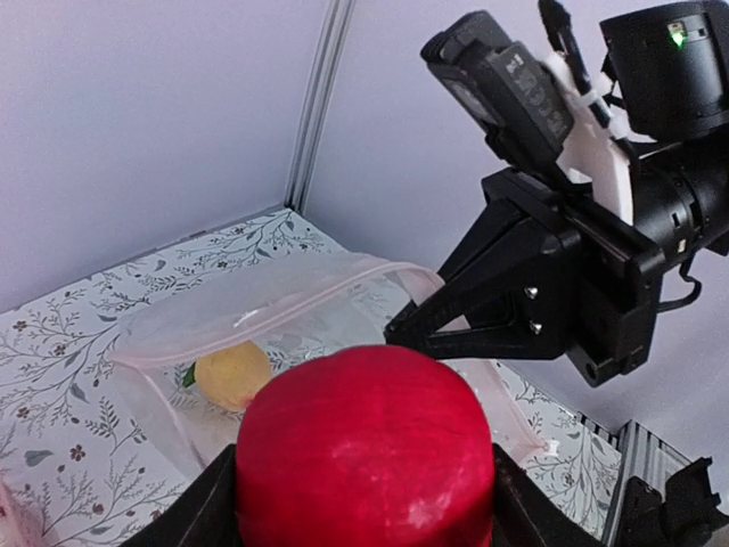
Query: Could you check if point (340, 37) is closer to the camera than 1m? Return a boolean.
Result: True
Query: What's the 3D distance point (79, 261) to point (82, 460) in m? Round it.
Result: Somewhere around 0.28m.
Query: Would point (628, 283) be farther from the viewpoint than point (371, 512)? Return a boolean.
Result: True
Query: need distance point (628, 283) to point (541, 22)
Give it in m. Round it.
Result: I'd say 0.45m.
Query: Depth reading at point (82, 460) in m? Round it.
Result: Looks like 0.27m.
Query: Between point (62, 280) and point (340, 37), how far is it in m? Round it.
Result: Somewhere around 0.57m.
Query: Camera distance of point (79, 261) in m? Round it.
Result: Point (79, 261) sits about 0.44m away.
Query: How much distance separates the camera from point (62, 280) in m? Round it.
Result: It's roughly 0.42m from the lens.
